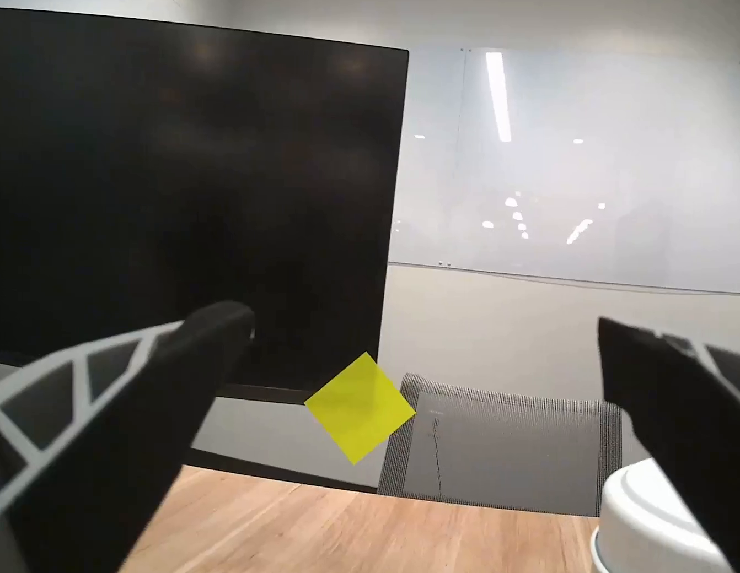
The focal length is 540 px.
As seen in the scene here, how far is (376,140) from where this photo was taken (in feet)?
1.685

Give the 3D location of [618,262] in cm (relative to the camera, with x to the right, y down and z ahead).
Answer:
(120.4, -8.9, 252.0)

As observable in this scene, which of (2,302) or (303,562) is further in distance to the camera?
(303,562)

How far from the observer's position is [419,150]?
2.846 meters

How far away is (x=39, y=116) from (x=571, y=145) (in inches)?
101.20

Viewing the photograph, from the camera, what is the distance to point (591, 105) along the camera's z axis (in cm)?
258.4

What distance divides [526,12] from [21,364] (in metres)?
2.962

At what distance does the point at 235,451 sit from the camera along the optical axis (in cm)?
306.3

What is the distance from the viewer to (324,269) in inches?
20.60

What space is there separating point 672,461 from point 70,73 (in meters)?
0.590

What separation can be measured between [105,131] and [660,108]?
273.9cm

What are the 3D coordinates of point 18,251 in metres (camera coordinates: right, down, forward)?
(-0.342, -0.026, 0.512)

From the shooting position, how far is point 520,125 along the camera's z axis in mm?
2690

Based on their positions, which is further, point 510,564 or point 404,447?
point 404,447

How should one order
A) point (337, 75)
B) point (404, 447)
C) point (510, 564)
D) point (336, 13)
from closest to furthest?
point (337, 75) < point (510, 564) < point (404, 447) < point (336, 13)

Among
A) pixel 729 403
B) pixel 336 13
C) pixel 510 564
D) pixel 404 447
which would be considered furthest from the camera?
pixel 336 13

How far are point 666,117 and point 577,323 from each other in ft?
3.779

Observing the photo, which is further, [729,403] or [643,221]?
[643,221]

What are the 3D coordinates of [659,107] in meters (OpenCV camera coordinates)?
(1.483, -0.881, 2.486)

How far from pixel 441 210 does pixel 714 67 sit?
1.634 m

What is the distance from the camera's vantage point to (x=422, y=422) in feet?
3.734

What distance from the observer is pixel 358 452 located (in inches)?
21.15

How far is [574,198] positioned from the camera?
259.4 cm
